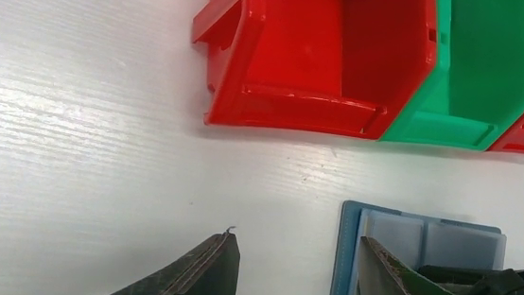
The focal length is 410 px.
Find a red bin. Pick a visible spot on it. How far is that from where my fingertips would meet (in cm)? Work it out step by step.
Where the fingertips would meet: at (296, 243), depth ≈ 14.9 cm
Red bin: at (322, 48), depth ≈ 28.4 cm
Ahead = object depth − fingertip depth = 28.4 − 14.9 = 13.5 cm
Right of the fingertips ≈ 1.4 cm
Down from the fingertips ≈ -12.0 cm
Distance = √(ahead² + right² + down²) = √(13.5² + 1.4² + (-12.0)²) = 18.1 cm
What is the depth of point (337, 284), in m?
0.294
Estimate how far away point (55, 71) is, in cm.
19.8
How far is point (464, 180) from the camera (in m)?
0.379
